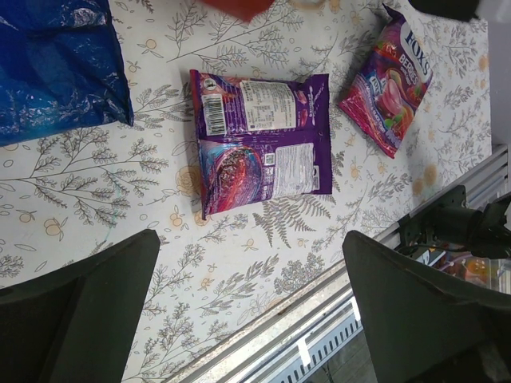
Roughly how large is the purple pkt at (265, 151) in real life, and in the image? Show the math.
Actual size: about 12.1 cm
Edges: (259, 79), (269, 199)
Size in pixels = sqrt((269 - 259)^2 + (199 - 79)^2) = 120 px
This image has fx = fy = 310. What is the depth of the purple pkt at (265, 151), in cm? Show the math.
Distance = focal length * actual size / size in pixels = 310 * 12.1 / 120 = 31.3 cm
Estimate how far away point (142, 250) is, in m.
0.129
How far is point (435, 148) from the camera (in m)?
0.528
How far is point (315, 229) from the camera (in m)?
0.396
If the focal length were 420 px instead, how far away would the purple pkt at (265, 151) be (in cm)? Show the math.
Distance = focal length * actual size / size in pixels = 420 * 12.1 / 120 = 42.4 cm
